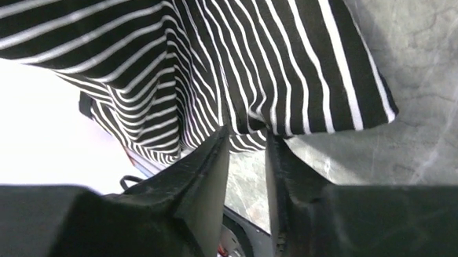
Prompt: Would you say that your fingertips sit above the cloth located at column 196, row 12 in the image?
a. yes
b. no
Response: b. no

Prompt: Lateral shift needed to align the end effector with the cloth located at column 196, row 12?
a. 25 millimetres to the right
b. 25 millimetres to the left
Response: b. 25 millimetres to the left

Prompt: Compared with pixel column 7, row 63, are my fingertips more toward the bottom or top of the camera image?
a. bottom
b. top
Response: a. bottom

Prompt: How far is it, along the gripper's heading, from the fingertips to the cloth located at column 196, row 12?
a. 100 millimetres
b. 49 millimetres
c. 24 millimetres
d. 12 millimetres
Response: b. 49 millimetres

